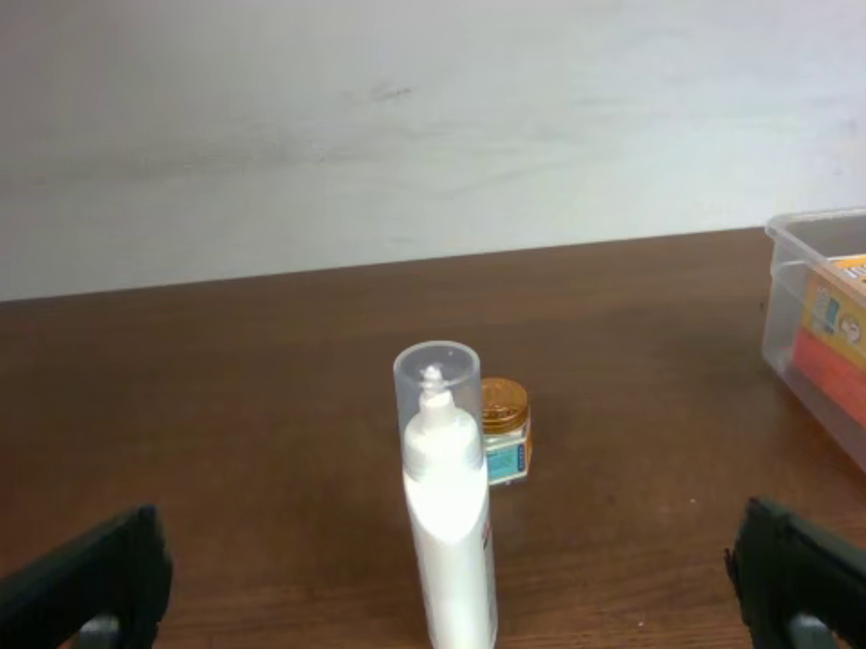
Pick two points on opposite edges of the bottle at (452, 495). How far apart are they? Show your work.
Actual span: about 2.8 cm
Edge pixels: (407, 499), (488, 493)
Span in the image = sqrt((488 - 407)^2 + (499 - 493)^2) = 81 px
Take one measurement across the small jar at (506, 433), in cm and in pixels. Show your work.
Actual span: about 5.9 cm
Edge pixels: (504, 380), (509, 482)
Span in the image = sqrt((509 - 504)^2 + (482 - 380)^2) = 102 px
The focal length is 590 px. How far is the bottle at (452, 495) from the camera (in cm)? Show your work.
Distance = focal length * actual span / span in the image = 590 * 2.8 / 81 = 20.4 cm
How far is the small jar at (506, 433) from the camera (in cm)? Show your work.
Distance = focal length * actual span / span in the image = 590 * 5.9 / 102 = 34.1 cm
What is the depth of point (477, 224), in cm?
61.9
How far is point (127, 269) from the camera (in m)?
0.626
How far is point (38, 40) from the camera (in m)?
0.517
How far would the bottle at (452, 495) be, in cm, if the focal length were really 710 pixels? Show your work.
Distance = focal length * actual span / span in the image = 710 * 2.8 / 81 = 24.5 cm
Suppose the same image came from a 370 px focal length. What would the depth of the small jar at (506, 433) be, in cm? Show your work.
Distance = focal length * actual span / span in the image = 370 * 5.9 / 102 = 21.4 cm
